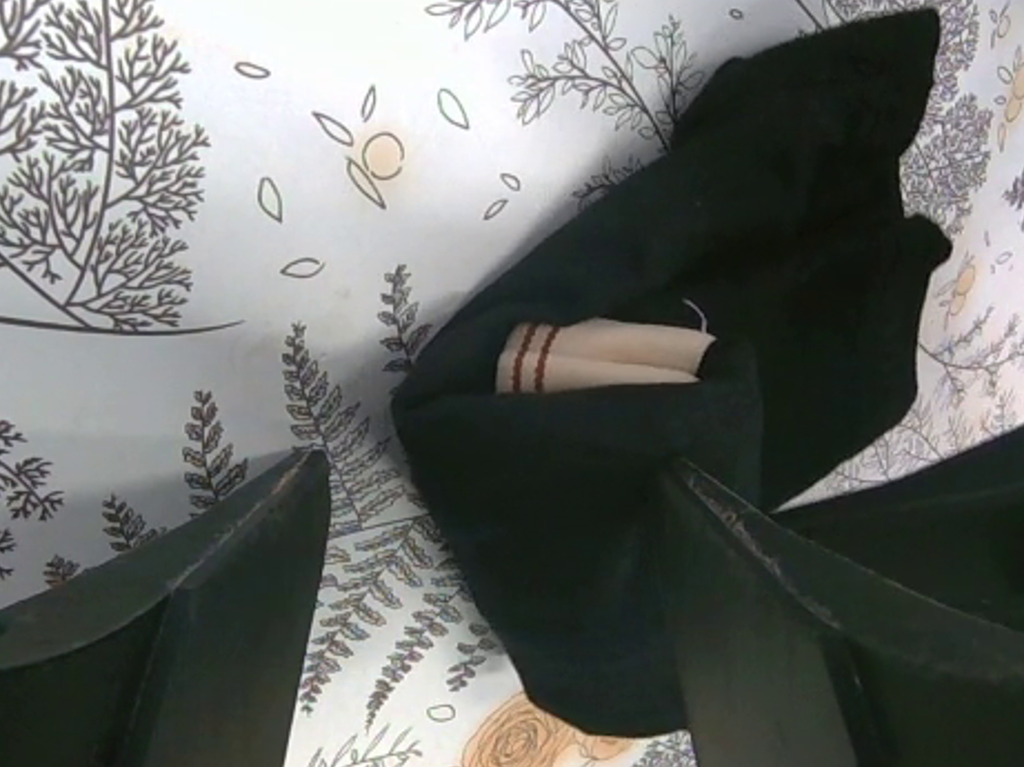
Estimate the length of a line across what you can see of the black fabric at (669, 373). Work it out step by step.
True size ≈ 16.3 cm
Edge pixels: (493, 623), (926, 12)
Size in the image = √((926 - 493)² + (623 - 12)²) = 749 px
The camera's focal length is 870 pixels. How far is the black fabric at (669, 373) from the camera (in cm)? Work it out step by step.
Distance = focal length · true size / size in the image = 870 · 16.3 / 749 = 18.9 cm
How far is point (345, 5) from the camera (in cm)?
12.3
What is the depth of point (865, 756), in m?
0.065
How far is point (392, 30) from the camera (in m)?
0.129
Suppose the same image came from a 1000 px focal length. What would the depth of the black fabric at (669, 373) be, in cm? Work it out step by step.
Distance = focal length · true size / size in the image = 1000 · 16.3 / 749 = 21.8 cm
